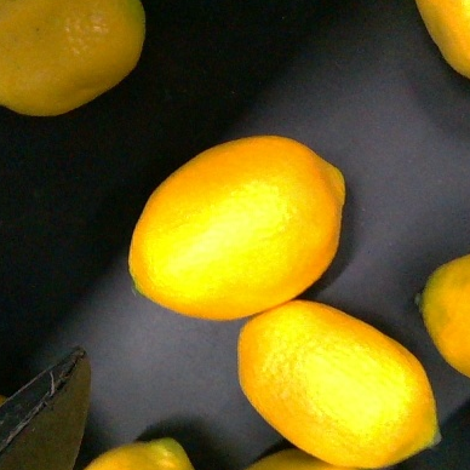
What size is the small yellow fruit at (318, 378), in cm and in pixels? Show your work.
Real size ≈ 8.0 cm
Edge pixels: (239, 339), (435, 437)
Size in the image = √((435 - 239)² + (437 - 339)²) = 219 px
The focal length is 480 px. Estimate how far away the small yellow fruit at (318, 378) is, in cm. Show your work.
Depth = focal length · real size / size in the image = 480 · 8.0 / 219 = 17.5 cm
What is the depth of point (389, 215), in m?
0.205
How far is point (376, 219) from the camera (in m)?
0.206
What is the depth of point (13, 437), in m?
0.072
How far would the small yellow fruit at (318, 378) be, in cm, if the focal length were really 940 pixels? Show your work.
Depth = focal length · real size / size in the image = 940 · 8.0 / 219 = 34.3 cm
